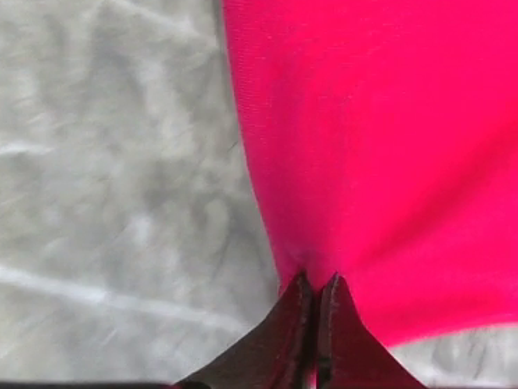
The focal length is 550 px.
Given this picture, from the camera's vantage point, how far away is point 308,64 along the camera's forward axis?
138 millimetres

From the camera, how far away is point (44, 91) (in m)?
0.140

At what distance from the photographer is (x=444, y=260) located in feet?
0.514

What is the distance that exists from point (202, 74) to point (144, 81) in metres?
0.014

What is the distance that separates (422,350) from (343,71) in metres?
0.097

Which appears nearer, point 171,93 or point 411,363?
point 171,93

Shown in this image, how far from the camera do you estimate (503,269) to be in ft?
0.526

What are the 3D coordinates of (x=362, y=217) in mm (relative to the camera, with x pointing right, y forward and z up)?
(29, 151, -6)

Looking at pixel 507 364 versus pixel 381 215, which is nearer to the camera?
pixel 381 215

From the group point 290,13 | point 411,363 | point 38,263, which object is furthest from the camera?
point 411,363

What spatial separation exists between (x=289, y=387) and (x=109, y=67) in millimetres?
93

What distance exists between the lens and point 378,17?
0.438ft

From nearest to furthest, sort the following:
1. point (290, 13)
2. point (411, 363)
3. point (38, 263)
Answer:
point (290, 13)
point (38, 263)
point (411, 363)

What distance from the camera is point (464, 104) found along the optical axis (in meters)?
0.142

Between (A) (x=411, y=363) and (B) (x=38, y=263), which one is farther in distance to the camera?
(A) (x=411, y=363)

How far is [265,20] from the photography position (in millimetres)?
134

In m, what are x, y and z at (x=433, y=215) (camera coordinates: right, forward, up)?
(0.050, 0.153, -0.006)

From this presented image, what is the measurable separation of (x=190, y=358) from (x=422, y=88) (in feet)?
0.349

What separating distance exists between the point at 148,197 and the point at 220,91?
0.114 feet

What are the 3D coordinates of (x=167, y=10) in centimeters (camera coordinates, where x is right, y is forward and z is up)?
(-2.1, 13.4, 4.3)

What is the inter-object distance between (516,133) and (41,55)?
0.123 metres

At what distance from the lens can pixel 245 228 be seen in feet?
0.512

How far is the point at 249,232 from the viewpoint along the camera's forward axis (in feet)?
0.515
